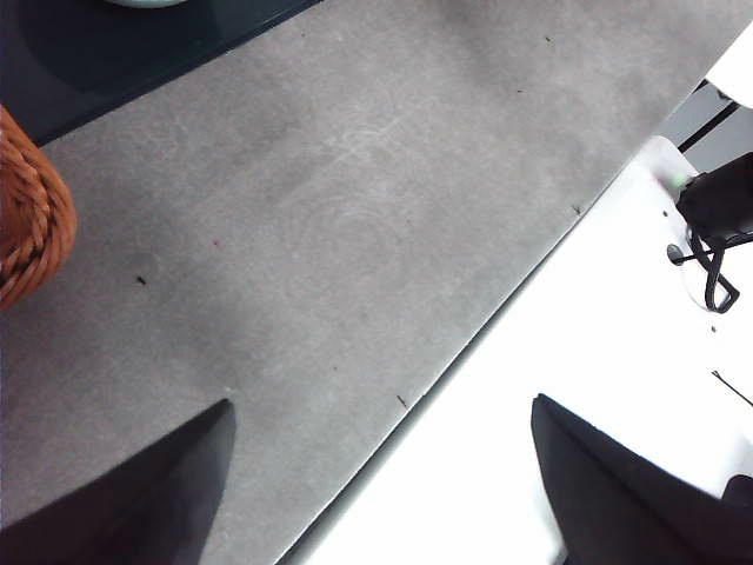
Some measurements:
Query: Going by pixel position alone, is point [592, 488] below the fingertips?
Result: Yes.
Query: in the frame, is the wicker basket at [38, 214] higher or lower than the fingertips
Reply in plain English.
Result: In the frame, the wicker basket at [38, 214] appears higher than the fingertips.
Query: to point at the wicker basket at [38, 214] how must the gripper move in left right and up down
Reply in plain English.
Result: Getting the TCP in line with the wicker basket takes 0.13 metres left and 0.02 metres up.
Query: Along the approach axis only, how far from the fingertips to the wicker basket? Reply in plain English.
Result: To be level with the wicker basket, the gripper must still advance 0.10 metres.
